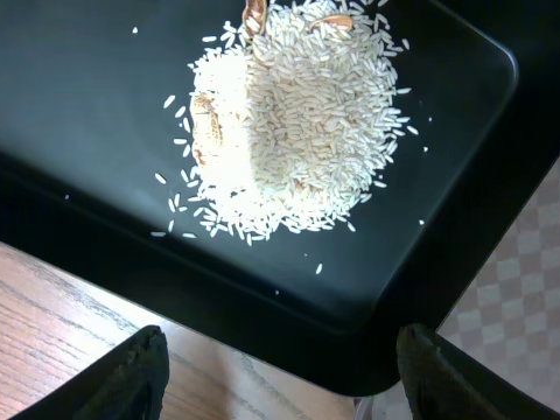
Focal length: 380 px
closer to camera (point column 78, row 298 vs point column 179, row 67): Point column 179, row 67
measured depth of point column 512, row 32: 16.7 centimetres
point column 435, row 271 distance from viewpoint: 18.3 centimetres
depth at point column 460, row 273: 17.1 centimetres
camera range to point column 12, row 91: 17.2 centimetres
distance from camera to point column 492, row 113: 18.5 centimetres
